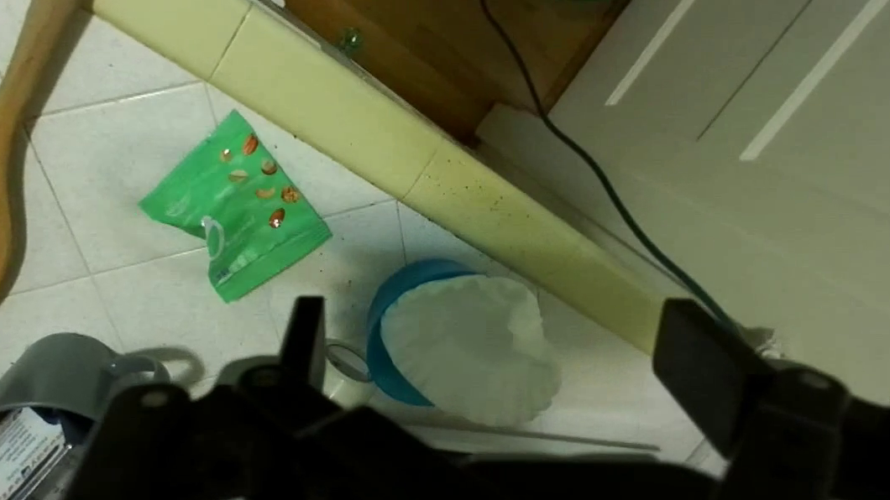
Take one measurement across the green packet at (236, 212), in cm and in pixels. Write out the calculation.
Actual size ≈ 9.7 cm
Edge pixels: (185, 155), (286, 268)
Apparent size = sqrt((286 - 185)^2 + (268 - 155)^2) = 152 px
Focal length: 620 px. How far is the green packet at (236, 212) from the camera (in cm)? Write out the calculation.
Distance from the camera = focal length * actual size / apparent size = 620 * 9.7 / 152 = 39.6 cm
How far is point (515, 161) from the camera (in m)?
1.197
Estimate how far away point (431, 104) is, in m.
1.300
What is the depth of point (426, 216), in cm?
45.3
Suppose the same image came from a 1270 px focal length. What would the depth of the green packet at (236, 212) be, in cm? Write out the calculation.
Distance from the camera = focal length * actual size / apparent size = 1270 * 9.7 / 152 = 81.0 cm
